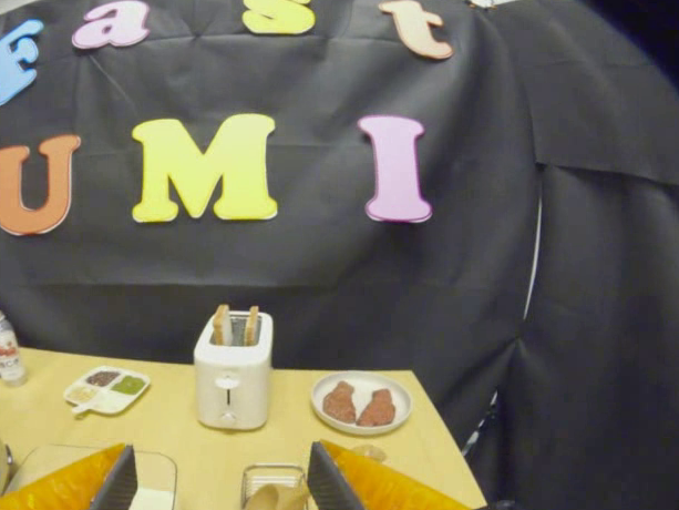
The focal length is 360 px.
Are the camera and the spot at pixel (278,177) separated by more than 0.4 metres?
yes
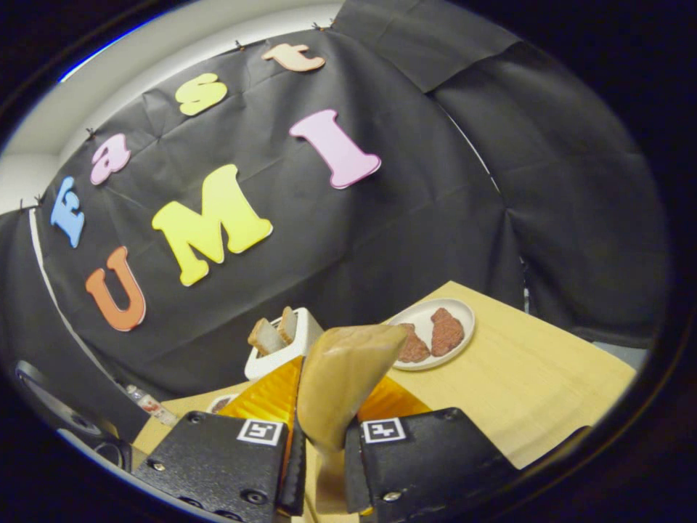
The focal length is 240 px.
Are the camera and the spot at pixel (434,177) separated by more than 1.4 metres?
no
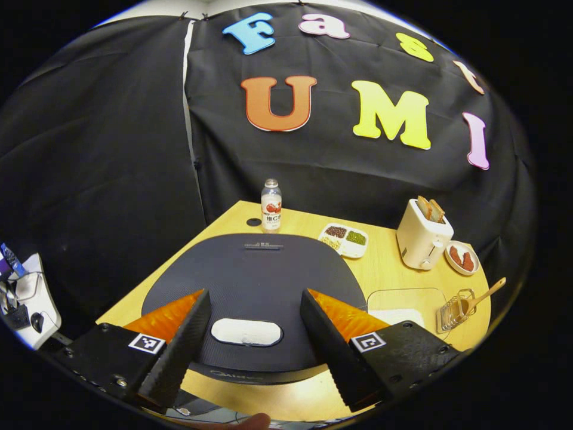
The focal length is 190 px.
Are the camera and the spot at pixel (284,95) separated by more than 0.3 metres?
yes
